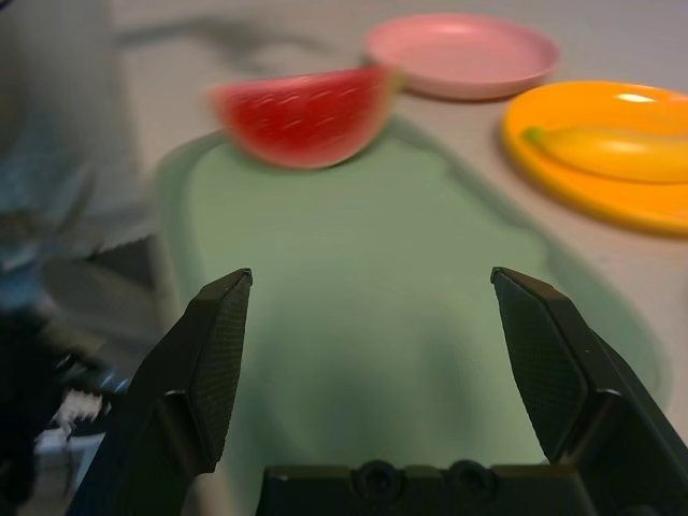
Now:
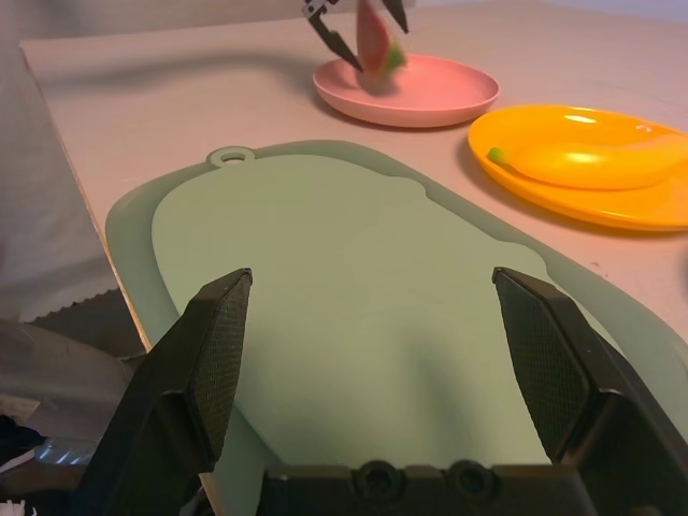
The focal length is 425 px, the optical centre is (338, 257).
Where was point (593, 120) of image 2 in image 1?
[651, 99]
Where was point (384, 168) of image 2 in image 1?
[416, 143]
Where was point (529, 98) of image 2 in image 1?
[591, 70]
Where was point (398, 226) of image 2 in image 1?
[417, 204]
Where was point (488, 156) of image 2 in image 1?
[523, 136]
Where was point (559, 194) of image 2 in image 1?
[588, 183]
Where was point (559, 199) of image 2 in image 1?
[585, 189]
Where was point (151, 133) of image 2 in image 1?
[205, 94]
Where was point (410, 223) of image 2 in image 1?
[429, 201]
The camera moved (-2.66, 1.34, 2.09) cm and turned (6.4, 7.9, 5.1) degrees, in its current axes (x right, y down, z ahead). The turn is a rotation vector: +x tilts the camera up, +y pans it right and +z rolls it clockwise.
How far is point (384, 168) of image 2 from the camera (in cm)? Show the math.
In image 1: (416, 143)
Lens distortion: small
Without the rotation = (416, 143) rotated by (-6.4, -7.9, -5.1) degrees = (348, 190)
Disparity in x = 348 - 384 = -36 px
Pixels from centre = 348 - 338 = 10 px
Depth = (focal length * move right - pixels from centre * move ahead) / disparity = (425 * (-2.66) - 10 * 2.09) / (-36) = (-1130.5 - 20.9) / (-36) = -1151.4 / (-36) = 32.0 cm
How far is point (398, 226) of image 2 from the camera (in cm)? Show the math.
In image 1: (417, 204)
Lens distortion: small
Without the rotation = (417, 204) rotated by (-6.4, -7.9, -5.1) degrees = (354, 248)
Disparity in x = 354 - 398 = -44 px
Pixels from centre = 354 - 338 = 16 px
Depth = (focal length * move right - pixels from centre * move ahead) / disparity = (425 * (-2.66) - 16 * 2.09) / (-44) = (-1130.5 - 33.44) / (-44) = -1163.94 / (-44) = 26.5 cm
